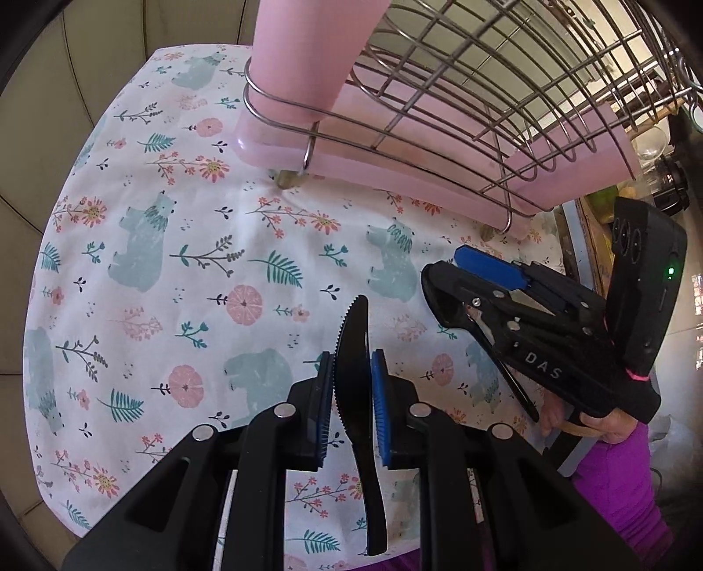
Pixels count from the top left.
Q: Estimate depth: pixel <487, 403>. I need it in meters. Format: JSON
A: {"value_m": 0.160}
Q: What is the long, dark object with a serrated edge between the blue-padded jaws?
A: A black knife
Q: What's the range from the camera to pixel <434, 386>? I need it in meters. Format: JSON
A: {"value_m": 0.147}
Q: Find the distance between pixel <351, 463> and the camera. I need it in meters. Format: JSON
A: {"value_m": 0.120}
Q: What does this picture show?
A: A gripper holds a black knife over a cloth printed with bears and flowers, while a second hand-held gripper is at a dark spoon near a pink rack with metal wires.
